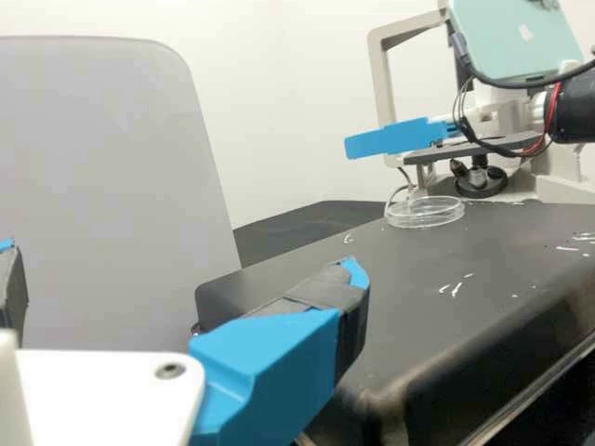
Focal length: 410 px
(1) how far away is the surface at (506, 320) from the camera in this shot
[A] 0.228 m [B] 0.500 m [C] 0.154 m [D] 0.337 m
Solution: [A]
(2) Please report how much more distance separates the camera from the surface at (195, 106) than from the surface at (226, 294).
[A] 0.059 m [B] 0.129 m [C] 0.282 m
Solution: [A]
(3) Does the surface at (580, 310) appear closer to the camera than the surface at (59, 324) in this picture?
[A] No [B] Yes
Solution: [B]
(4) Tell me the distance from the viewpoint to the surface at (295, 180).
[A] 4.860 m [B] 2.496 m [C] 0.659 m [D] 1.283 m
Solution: [D]
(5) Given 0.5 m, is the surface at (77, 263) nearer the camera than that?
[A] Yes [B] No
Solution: [A]
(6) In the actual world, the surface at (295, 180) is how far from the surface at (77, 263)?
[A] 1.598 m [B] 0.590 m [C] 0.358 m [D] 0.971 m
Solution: [D]
